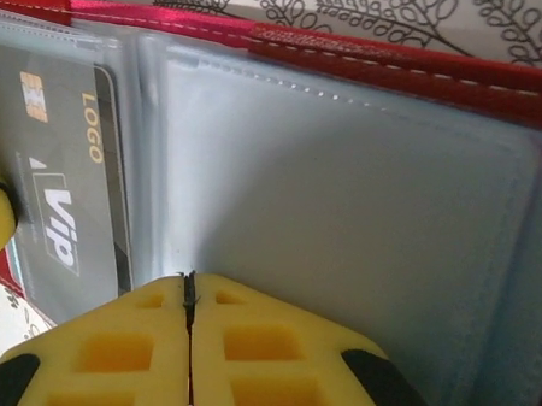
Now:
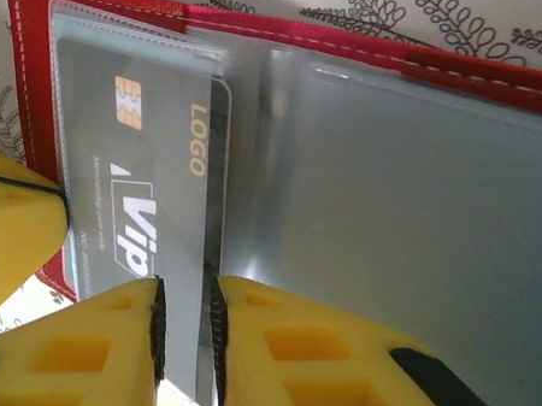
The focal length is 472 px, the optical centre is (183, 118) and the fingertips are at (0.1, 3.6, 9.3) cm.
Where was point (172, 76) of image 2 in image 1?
[64, 67]
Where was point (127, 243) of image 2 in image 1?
[54, 235]
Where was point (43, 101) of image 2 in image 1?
out of view
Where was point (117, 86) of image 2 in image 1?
[23, 81]
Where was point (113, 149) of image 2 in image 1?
[29, 144]
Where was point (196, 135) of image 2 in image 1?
[90, 123]
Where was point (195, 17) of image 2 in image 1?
[77, 9]
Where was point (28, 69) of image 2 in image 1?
out of view
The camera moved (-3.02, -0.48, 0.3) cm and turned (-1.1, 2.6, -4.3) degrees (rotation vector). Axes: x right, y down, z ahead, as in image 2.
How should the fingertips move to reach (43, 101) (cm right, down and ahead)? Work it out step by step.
In image 1: out of view, so can't triangulate
Estimated depth ≈ 13.3 cm
Right of the camera = (x - centre x) · depth / focal length = (43 - 183) · 13.3 / 472 = -3.9 cm
Down from the camera = (y - centre y) · depth / focal length = (101 - 118) · 13.3 / 472 = -0.5 cm
From the fingertips = (right, down, depth) - fingertips = (-3.9, -0.5, 13.3) - (0.1, 3.6, 9.3) = (-4.0, -4.1, 4.0) cm
Would the fingertips close on that exact spot? no
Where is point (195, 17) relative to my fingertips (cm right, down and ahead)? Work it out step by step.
In image 1: (77, 9)
Lens distortion: small
Corrected for the turn = (77, 9) rotated by (1.1, -2.6, 4.3) degrees = (63, -10)
Parallax in x = 63 - 195 = -132 px
Pixels from centre = 63 - 183 = -120 px
Depth = (focal length · move right - pixels from centre · move ahead) / parallax = (472 · (-3.02) - (-120) · 0.3) / (-132) = (-1425.44 - (-36)) / (-132) = -1389.44 / (-132) = 10.5 cm
Right of the camera = (x - centre x) · depth / focal length = (195 - 183) · 10.5 / 472 = 0.3 cm
Down from the camera = (y - centre y) · depth / focal length = (17 - 118) · 10.5 / 472 = -2.2 cm
From the fingertips = (right, down, depth) - fingertips = (0.3, -2.2, 10.5) - (0.1, 3.6, 9.3) = (0.2, -5.8, 1.2) cm
Would the fingertips close on that exact spot? no
